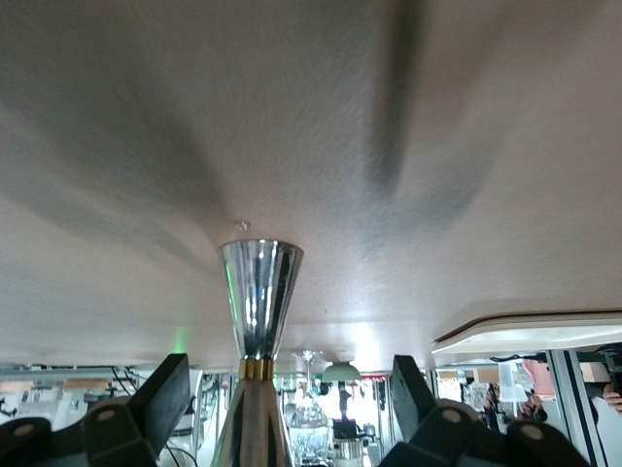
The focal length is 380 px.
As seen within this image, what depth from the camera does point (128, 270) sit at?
19.8 centimetres

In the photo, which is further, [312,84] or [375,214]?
[375,214]

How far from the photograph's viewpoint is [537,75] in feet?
0.247

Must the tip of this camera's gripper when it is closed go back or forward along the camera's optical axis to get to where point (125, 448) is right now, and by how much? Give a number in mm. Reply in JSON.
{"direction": "back", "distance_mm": 78}

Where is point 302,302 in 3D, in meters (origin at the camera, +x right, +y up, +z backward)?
(-0.008, -0.048, -0.280)

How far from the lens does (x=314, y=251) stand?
6.90 inches

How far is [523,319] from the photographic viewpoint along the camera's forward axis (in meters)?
0.357

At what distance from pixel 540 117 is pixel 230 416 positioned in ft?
0.474

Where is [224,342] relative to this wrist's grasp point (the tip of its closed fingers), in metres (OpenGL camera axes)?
(-0.121, -0.091, -0.385)

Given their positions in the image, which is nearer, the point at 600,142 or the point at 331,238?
the point at 600,142

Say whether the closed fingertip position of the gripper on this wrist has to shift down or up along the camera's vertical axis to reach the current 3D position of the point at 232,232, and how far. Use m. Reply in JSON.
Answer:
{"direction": "up", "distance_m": 0.065}

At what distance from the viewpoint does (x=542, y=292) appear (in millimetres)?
268

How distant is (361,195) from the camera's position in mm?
123

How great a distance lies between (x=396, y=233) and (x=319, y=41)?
0.325ft

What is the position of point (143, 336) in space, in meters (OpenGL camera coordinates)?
(-0.207, -0.119, -0.455)

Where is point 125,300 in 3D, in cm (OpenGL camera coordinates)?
(-13.3, -4.4, -26.4)

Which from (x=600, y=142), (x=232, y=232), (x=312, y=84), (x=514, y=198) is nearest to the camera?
(x=312, y=84)

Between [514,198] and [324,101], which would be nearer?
[324,101]

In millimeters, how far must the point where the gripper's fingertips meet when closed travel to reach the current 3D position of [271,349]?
16

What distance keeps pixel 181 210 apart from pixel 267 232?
0.035 meters

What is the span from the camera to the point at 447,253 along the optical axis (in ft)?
0.592

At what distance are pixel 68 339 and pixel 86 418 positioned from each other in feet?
1.455

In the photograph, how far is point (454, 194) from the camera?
124mm

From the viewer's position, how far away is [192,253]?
0.173 meters

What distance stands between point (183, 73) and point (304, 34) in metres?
0.025

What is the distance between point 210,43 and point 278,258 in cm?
10.7

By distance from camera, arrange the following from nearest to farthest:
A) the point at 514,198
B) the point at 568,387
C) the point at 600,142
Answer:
the point at 600,142 < the point at 514,198 < the point at 568,387
